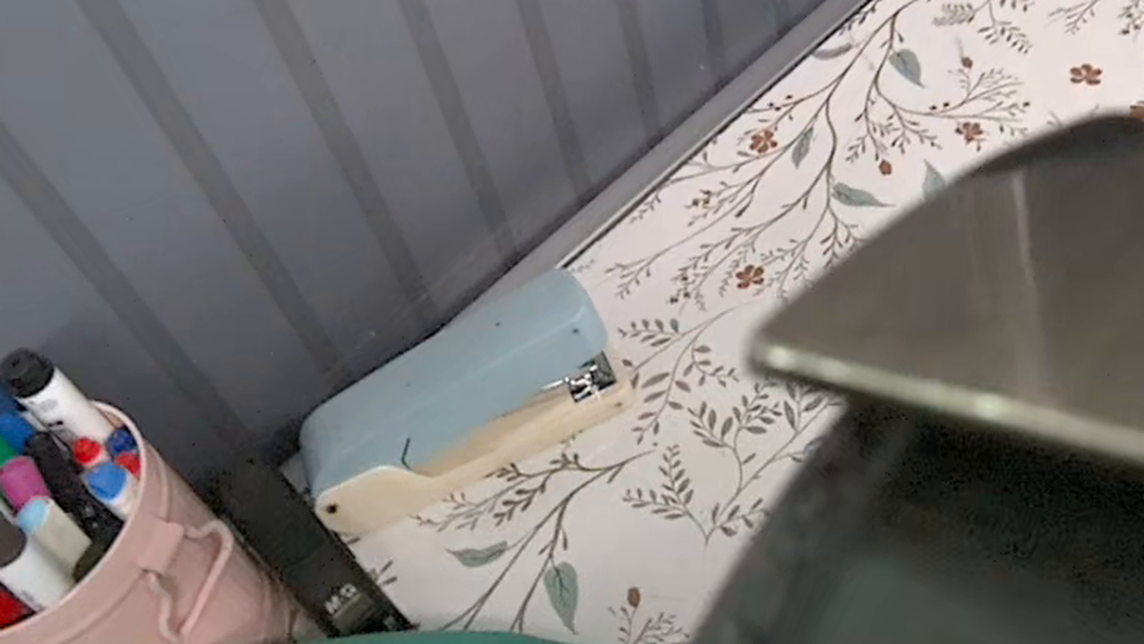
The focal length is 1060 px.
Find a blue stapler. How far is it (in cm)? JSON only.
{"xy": [510, 382], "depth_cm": 46.4}
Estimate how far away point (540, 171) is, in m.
0.577
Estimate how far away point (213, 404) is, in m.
0.502
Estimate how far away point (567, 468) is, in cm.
48.9
